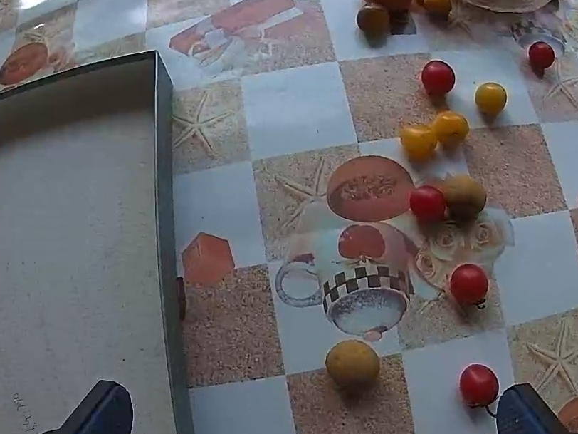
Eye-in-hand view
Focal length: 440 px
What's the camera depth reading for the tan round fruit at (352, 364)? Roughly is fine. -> 0.22 meters or so.
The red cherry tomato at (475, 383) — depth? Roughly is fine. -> It's 0.22 meters away.
